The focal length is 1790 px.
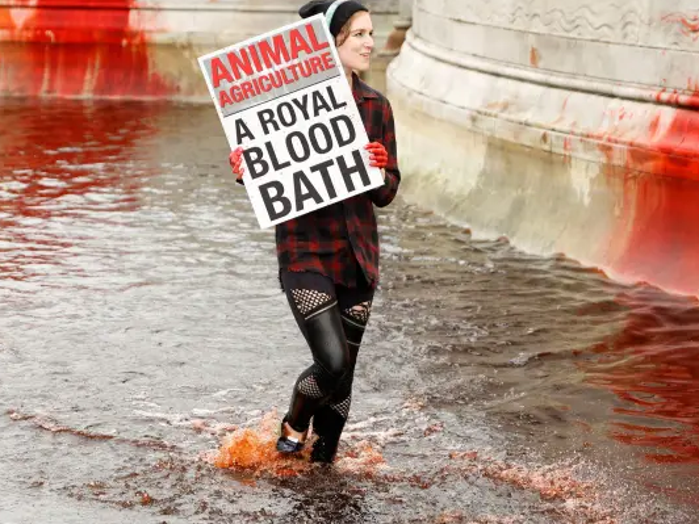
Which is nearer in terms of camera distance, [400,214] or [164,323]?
[164,323]

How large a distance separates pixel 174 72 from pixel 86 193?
23.1ft

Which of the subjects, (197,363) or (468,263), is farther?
(468,263)

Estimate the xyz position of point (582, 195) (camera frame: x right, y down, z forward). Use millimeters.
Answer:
(1410, -405, 10858)

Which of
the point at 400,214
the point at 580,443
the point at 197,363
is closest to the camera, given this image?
the point at 580,443

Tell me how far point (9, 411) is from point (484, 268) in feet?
13.5

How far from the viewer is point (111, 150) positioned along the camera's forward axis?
16.1 m

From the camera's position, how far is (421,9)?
14.7 metres

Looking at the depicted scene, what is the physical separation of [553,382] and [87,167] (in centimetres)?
766

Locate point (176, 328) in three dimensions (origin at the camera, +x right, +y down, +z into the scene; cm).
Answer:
(-89, 34, 921)

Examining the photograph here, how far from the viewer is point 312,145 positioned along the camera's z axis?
6675 millimetres

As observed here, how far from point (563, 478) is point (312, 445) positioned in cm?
104

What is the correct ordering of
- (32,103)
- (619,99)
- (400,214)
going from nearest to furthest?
(619,99), (400,214), (32,103)

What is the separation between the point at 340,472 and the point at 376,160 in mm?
1177

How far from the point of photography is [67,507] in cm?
623

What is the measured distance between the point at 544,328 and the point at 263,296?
68.3 inches

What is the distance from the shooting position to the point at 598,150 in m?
10.5

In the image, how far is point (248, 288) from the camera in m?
10.3

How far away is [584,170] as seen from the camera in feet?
35.3

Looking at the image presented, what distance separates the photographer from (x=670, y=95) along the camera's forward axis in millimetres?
10006

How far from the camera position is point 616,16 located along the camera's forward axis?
34.3 feet

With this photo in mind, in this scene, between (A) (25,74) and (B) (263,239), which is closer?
(B) (263,239)

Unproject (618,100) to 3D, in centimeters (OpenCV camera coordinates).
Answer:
(157, -94, 1046)
